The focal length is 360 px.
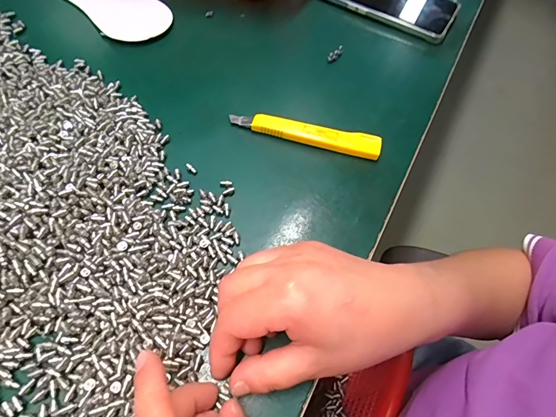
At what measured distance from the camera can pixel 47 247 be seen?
0.784 ft

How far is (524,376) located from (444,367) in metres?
0.05

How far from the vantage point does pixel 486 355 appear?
0.24 meters

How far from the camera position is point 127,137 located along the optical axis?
29.8 centimetres

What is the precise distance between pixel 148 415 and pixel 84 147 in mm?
211

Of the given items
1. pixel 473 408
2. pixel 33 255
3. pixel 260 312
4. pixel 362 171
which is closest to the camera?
pixel 260 312

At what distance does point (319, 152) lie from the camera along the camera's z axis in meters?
0.31

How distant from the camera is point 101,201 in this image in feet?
0.86

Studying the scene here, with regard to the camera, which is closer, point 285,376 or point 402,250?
point 285,376

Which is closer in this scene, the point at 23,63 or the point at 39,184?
the point at 39,184

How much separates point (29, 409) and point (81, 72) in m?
0.28

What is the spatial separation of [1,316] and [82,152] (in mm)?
126

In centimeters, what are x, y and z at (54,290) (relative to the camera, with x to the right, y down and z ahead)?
(-14.6, 5.4, 23.2)

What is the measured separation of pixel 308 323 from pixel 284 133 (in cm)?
17.8

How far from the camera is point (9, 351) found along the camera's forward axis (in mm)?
217

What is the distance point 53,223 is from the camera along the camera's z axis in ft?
0.81

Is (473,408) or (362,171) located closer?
(473,408)

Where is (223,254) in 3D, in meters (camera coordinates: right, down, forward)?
(-0.040, 0.034, 0.259)

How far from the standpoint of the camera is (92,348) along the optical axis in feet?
0.72

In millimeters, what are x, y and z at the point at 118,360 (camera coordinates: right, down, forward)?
(-95, 90, 212)

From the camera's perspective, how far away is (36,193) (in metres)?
0.25

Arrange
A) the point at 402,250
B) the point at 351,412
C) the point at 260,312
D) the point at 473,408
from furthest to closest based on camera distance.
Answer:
1. the point at 402,250
2. the point at 351,412
3. the point at 473,408
4. the point at 260,312

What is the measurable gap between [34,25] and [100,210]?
25.0 centimetres
